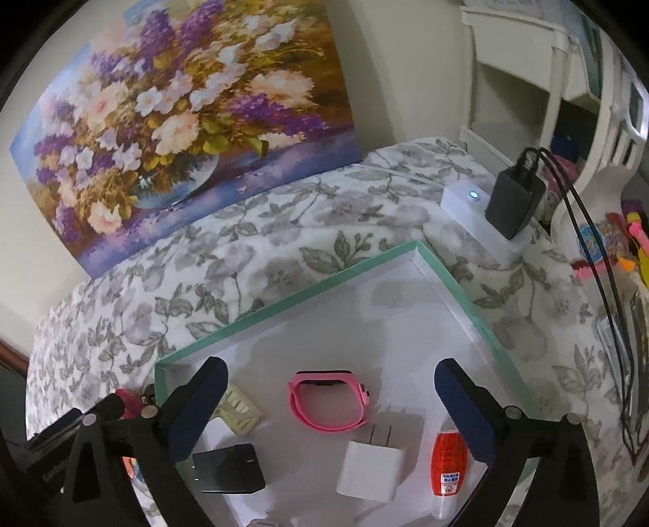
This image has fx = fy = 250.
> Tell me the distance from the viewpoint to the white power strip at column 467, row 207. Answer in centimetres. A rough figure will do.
about 24 cm
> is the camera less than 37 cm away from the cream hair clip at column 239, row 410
yes
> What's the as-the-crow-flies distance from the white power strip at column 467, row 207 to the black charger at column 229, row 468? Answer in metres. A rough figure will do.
about 0.34 m
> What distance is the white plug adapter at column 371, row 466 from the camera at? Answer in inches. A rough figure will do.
about 5 in
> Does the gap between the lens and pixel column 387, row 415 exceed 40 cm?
no
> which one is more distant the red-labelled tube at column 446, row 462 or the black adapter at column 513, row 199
the black adapter
